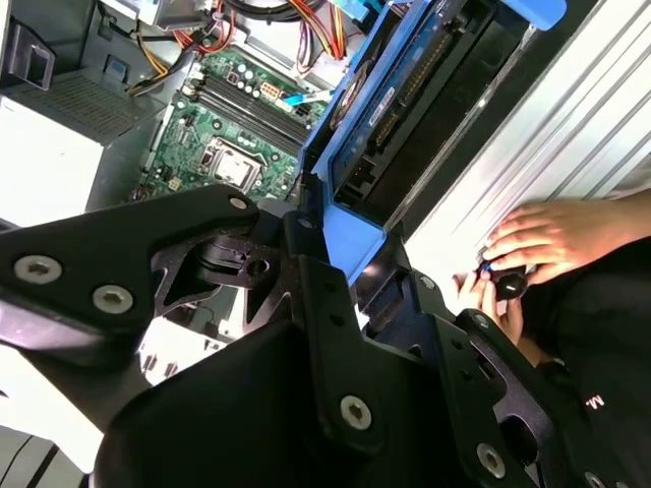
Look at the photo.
Operator: What's the depth of the spot at pixel [256, 224] in this frame?
Robot: approximately 11.2 cm
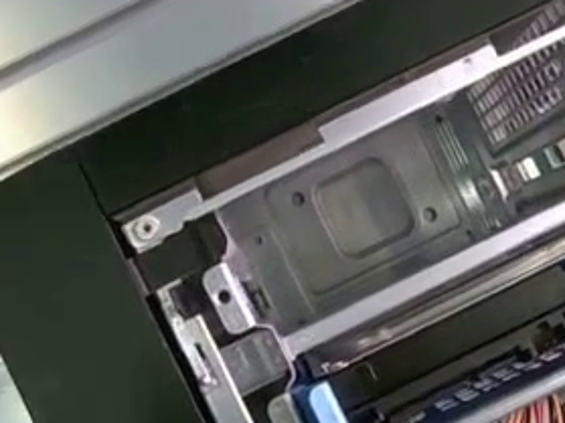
Operator: What's the depth of the spot at pixel [100, 318] in this frame?
Robot: approximately 17.9 cm
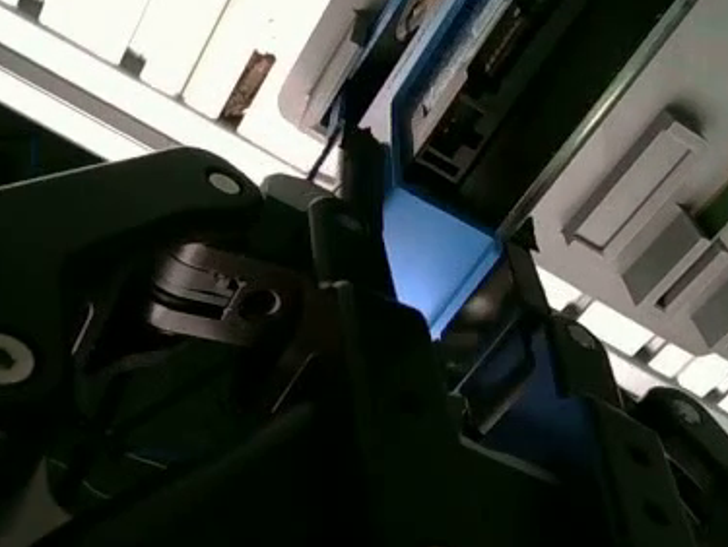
Operator: What's the depth of the spot at pixel [604, 94] in this frame?
Robot: approximately 11.8 cm
